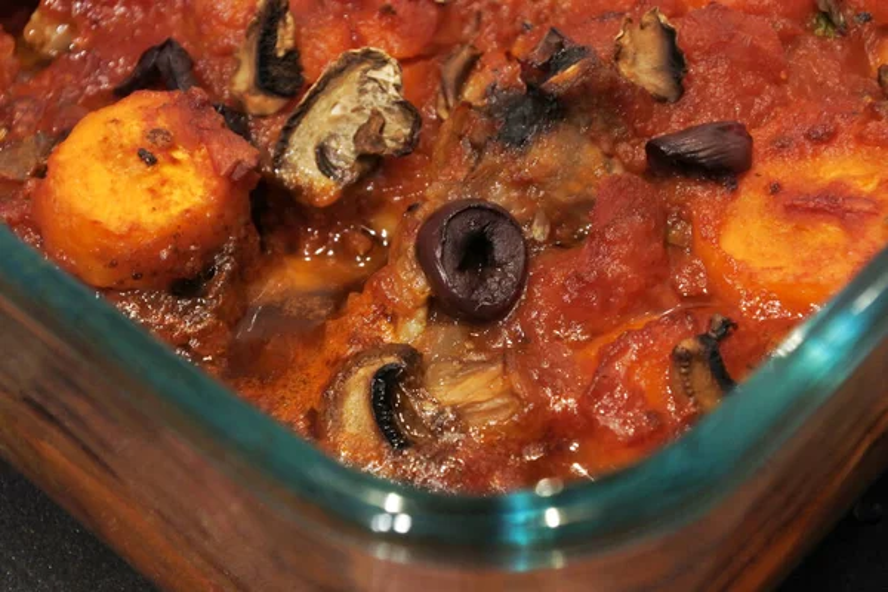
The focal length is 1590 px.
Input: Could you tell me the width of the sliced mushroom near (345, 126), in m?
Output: That'd be about 0.019 m.
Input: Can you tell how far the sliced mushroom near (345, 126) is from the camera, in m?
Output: I'd estimate 0.264 m.
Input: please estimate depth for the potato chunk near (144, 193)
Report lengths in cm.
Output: 25.3 cm, roughly.
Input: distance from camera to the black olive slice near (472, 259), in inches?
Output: The black olive slice near (472, 259) sits about 9.8 in away.
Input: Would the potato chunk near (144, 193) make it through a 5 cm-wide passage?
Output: Yes.
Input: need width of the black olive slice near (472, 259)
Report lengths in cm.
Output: Roughly 1.6 cm.
